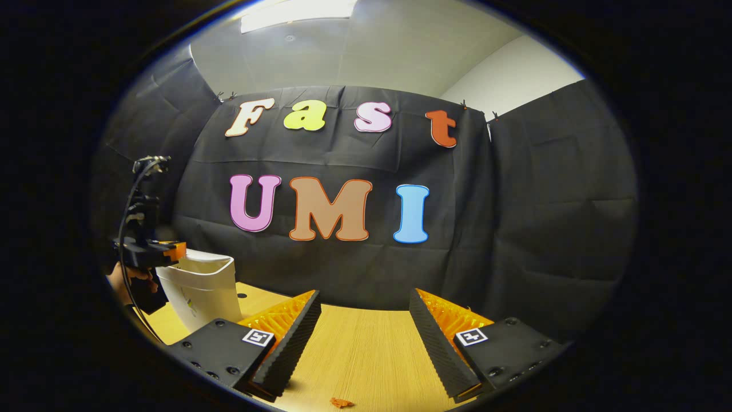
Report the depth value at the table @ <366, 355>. 0.409 meters
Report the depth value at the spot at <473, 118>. 0.860 meters
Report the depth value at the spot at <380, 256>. 0.805 meters
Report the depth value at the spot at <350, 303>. 0.799 meters
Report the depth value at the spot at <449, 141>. 0.850 meters
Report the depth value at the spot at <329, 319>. 0.616 meters
